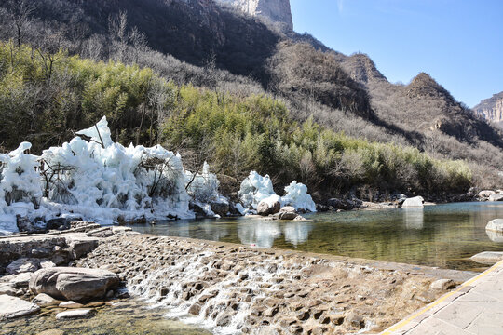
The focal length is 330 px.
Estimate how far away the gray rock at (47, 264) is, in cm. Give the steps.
Endpoints: (39, 264), (55, 263)
Real size ≈ 36.8 cm
Apparent size = √((55 − 39)² + (264 − 263)²) = 16 px
Distance = focal length × real size / apparent size = 330 × 36.8 / 16 = 759.0 cm
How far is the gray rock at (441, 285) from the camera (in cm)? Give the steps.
Endpoints: (430, 284), (456, 284)
Real size ≈ 30.7 cm
Apparent size = 456 − 430 = 26 px
Distance = focal length × real size / apparent size = 330 × 30.7 / 26 = 389.7 cm
